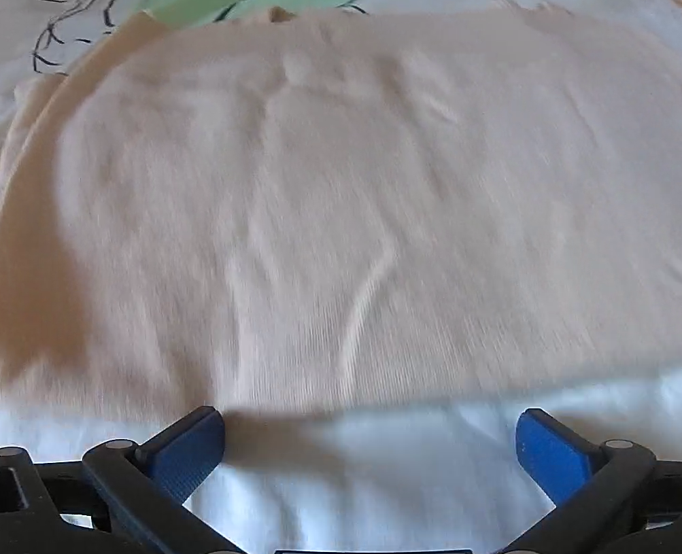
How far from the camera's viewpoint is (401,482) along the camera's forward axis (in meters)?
0.13

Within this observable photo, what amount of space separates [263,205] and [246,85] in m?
0.08

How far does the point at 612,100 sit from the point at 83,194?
0.25 m

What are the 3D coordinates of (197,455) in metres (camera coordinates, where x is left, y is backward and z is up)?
(0.035, -0.114, -0.043)

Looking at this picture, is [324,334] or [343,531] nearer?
[343,531]

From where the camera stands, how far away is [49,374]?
15.0 centimetres

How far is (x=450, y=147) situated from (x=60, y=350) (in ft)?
0.54

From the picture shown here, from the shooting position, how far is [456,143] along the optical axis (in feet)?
0.65

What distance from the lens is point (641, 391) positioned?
0.14 metres

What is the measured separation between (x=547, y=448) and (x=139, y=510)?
9.0cm

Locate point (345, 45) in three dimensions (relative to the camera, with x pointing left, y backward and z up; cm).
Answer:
(-0.1, -24.2, 11.9)

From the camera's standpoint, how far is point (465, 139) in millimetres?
198

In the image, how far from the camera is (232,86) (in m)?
0.23

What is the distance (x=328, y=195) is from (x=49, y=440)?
0.427 feet

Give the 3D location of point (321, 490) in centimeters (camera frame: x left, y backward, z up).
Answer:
(0.6, -12.9, -5.8)

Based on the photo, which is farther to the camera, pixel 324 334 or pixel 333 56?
pixel 333 56

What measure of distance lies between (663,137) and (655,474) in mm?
192

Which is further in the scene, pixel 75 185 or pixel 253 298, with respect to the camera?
pixel 75 185

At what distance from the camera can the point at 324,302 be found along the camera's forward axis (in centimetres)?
16.4

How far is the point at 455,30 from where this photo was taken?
0.821 feet

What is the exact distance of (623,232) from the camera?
0.586ft

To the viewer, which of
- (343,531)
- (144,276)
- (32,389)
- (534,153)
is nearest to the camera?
(343,531)

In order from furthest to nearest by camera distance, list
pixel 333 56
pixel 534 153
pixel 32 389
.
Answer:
pixel 333 56 > pixel 534 153 > pixel 32 389
